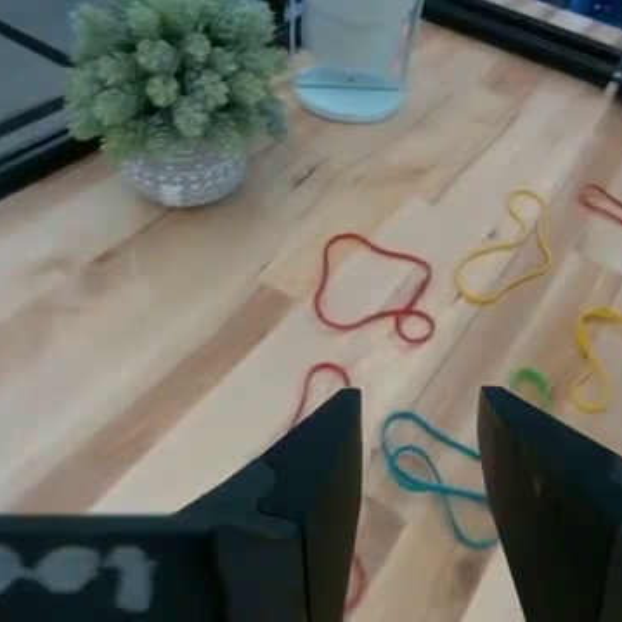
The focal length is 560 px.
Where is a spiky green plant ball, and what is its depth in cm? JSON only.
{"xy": [181, 61], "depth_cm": 33.3}
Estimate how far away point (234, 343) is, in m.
0.34
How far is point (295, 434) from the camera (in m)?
0.08
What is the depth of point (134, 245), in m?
0.39
